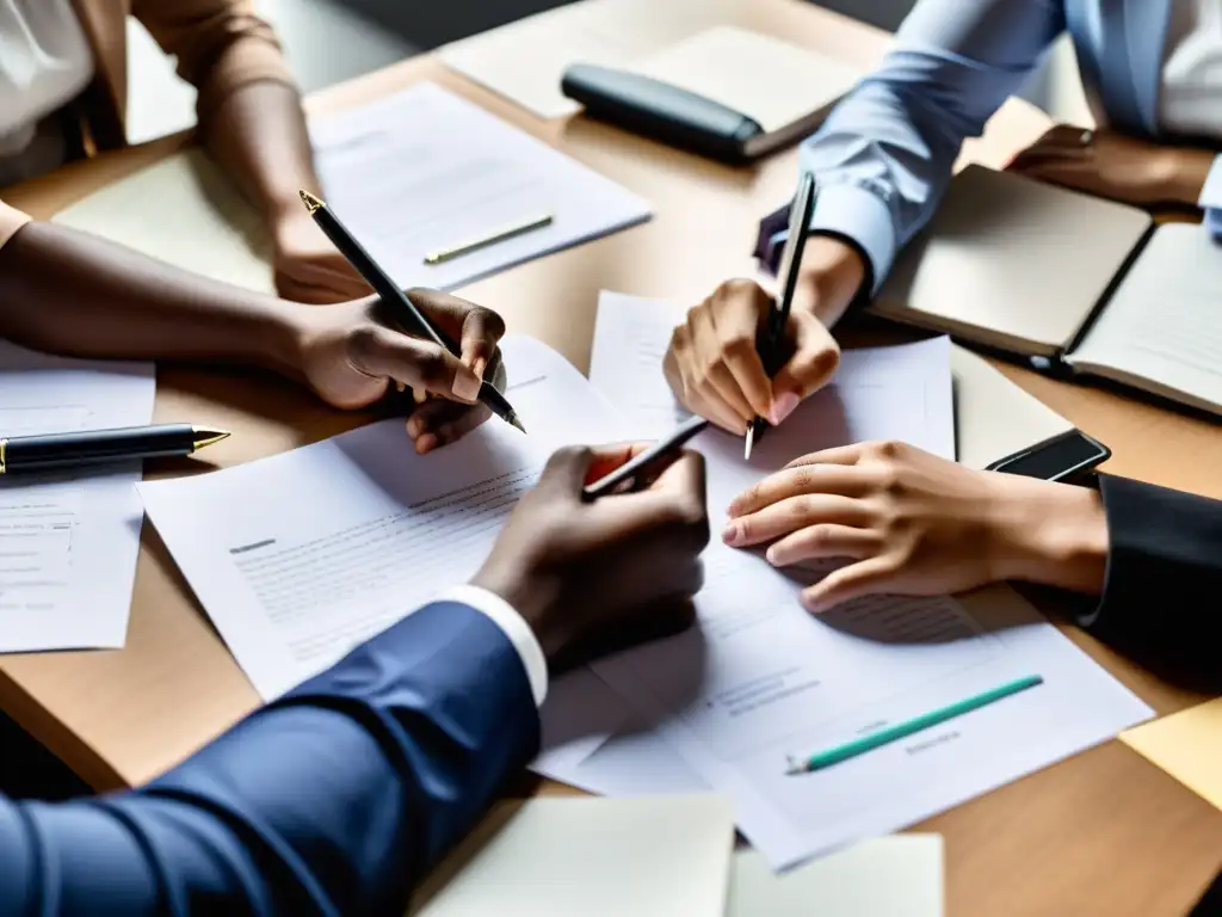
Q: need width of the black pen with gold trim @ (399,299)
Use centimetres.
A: 1.1 centimeters
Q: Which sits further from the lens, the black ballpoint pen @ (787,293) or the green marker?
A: the black ballpoint pen
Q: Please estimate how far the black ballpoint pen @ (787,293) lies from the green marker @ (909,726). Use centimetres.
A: 25.4 centimeters
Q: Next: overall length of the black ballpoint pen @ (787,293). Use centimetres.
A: 14.5 centimeters
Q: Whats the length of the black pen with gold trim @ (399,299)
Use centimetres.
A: 15.6 centimeters
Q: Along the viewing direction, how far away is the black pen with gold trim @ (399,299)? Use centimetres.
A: 86.9 centimeters
